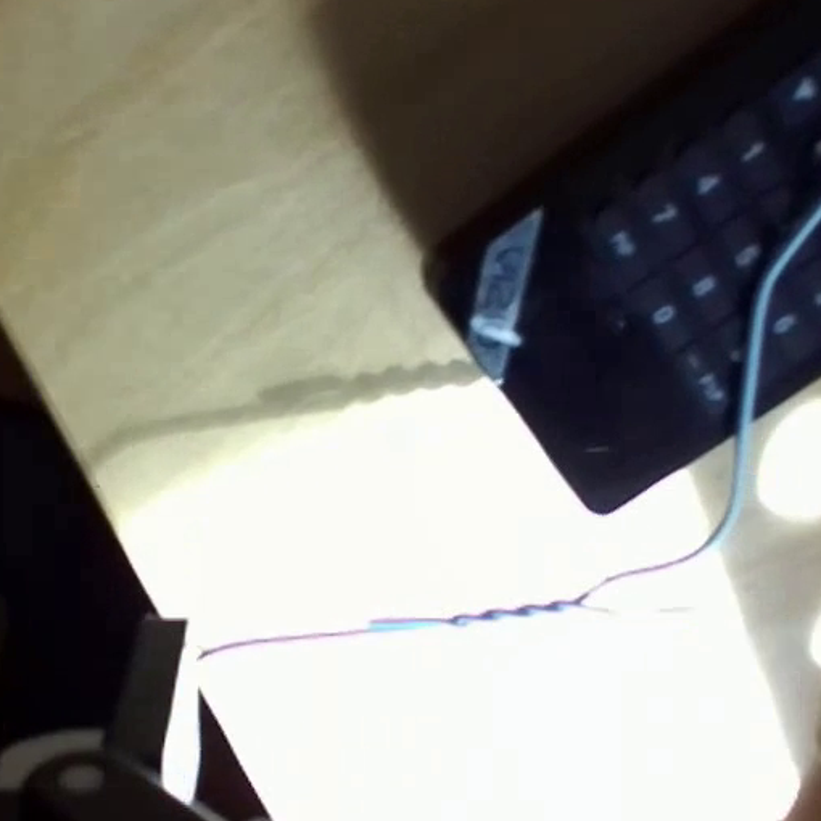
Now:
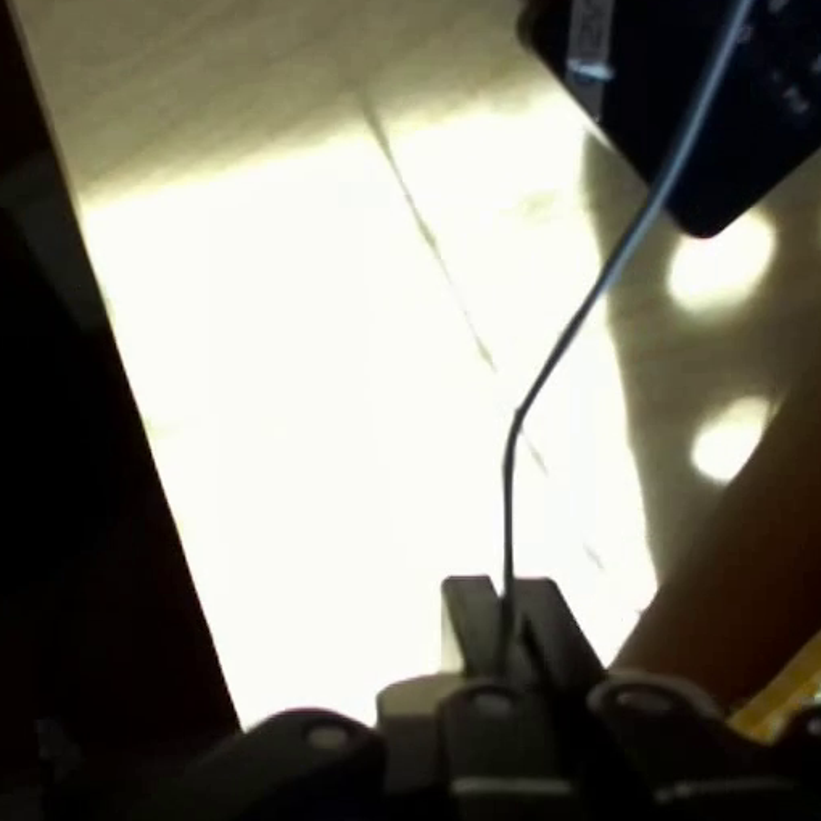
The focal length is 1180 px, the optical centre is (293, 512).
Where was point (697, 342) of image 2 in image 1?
[809, 538]
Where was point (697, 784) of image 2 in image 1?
on the gripper
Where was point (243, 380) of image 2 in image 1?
[331, 660]
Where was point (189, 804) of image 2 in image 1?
on the gripper
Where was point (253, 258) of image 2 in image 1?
[322, 544]
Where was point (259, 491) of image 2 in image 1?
[366, 762]
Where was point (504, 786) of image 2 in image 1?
on the gripper
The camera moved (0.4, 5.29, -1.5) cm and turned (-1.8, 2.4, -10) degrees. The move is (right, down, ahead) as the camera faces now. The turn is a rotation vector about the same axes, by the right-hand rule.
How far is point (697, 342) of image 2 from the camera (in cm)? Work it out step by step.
Same point in image 1: (809, 538)
Lens distortion: small
With the camera's turn undone = (809, 538) rotated by (1.8, -2.4, 10) degrees = (742, 584)
Parallax in y = 584 - 342 = 242 px
Pixels from centre = 584 - 512 = 72 px
Depth = (focal length * move down - pixels from centre * move ahead) / parallax = (1180 * 5.29 - 72 * (-1.5)) / 242 = (6242.2 - (-108)) / 242 = 6350.2 / 242 = 26.2 cm
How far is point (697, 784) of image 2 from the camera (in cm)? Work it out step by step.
Same point in image 1: it moves with the camera, so can't triangulate
Estimated depth: about 10.6 cm
